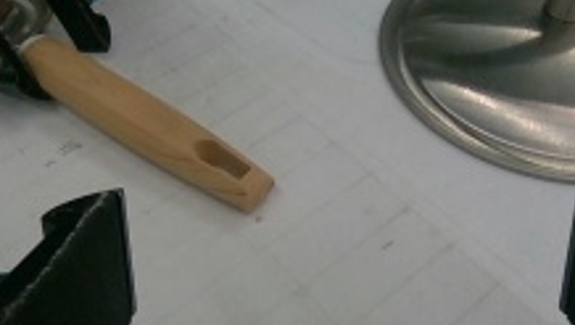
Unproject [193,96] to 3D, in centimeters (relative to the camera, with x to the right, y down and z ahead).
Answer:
(-3.8, -2.7, 23.7)

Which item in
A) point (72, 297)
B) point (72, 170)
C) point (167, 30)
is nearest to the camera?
point (72, 297)

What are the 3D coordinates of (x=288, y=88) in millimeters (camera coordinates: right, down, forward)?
(0, -30, 237)

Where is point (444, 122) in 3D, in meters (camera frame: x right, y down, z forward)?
(0.059, -0.015, 0.216)

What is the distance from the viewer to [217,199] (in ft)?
0.66

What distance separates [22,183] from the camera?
211 millimetres

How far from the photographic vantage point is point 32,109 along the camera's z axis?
0.24 metres

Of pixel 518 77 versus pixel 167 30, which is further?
pixel 167 30

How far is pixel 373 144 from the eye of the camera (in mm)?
215

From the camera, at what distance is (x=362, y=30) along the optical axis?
0.852 ft

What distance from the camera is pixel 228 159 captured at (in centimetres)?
19.8

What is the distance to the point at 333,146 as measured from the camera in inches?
8.48

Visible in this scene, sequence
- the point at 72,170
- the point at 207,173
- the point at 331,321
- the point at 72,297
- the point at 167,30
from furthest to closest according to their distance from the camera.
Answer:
the point at 167,30 > the point at 72,170 > the point at 207,173 > the point at 331,321 > the point at 72,297

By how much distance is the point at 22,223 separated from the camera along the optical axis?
0.20 meters

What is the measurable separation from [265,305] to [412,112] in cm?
9.8

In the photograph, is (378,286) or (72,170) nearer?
(378,286)

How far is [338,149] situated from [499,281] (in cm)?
7.3

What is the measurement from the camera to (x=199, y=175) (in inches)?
7.70

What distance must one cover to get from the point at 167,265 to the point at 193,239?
13 mm

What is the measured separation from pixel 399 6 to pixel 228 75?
8.6 centimetres

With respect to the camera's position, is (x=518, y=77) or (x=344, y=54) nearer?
(x=518, y=77)

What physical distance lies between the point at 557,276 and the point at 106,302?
141 millimetres

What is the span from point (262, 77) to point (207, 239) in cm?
8.1
